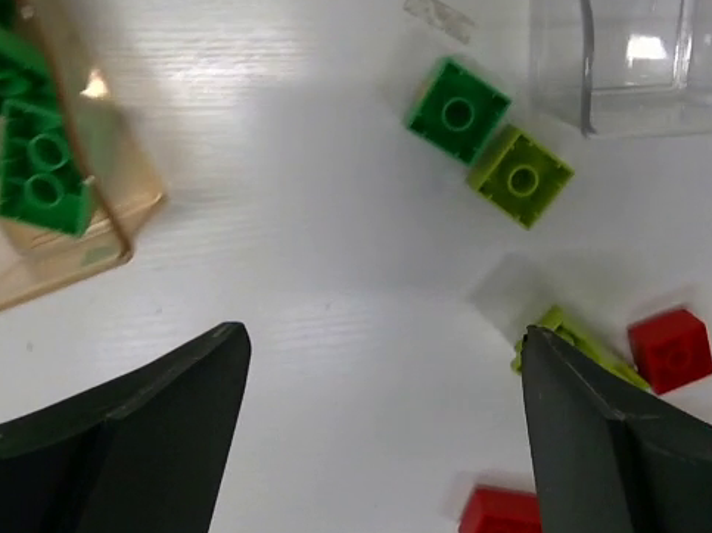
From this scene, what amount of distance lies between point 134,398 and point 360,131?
0.178 m

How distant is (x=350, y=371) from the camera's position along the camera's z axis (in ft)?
0.962

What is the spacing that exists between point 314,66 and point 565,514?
0.197 metres

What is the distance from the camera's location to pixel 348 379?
29.5 centimetres

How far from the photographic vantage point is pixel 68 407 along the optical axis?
0.095 metres

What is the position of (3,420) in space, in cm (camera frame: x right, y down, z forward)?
(-17.3, 7.6, 29.4)

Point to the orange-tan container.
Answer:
(103, 196)

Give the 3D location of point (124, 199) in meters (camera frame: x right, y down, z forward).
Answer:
(-0.099, -0.029, 0.256)

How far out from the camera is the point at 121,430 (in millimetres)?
89

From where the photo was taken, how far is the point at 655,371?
0.907ft

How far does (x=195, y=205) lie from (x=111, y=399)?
0.173m

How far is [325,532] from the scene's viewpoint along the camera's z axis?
331 millimetres

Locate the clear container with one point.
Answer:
(671, 27)

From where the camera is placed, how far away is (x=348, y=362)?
29.1cm

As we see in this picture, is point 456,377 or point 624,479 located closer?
point 624,479

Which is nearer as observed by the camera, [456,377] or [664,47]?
[664,47]

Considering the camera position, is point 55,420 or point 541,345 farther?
point 541,345

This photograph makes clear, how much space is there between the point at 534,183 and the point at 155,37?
0.540ft

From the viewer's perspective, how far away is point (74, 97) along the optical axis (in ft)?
0.789
